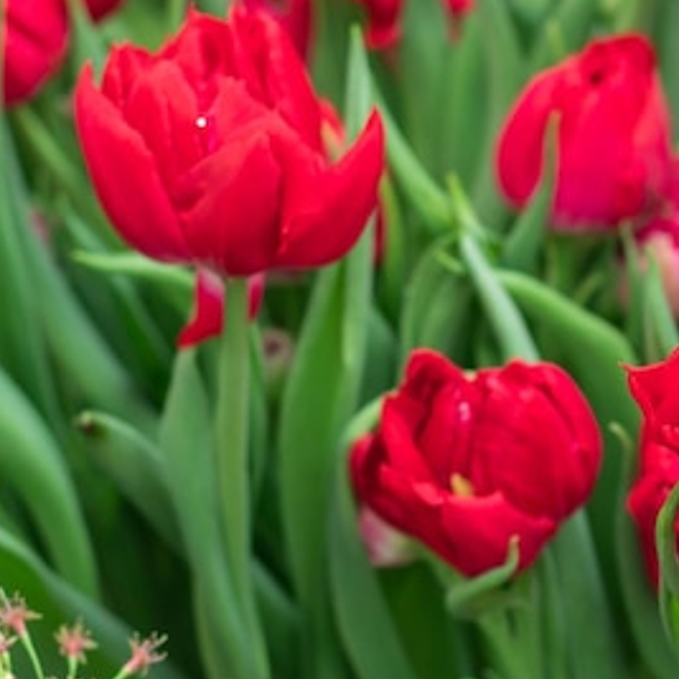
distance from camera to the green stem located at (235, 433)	80cm.
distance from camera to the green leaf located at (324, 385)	83cm.
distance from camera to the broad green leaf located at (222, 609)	82cm.
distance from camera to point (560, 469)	77cm.
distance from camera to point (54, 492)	84cm.
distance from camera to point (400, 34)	101cm.
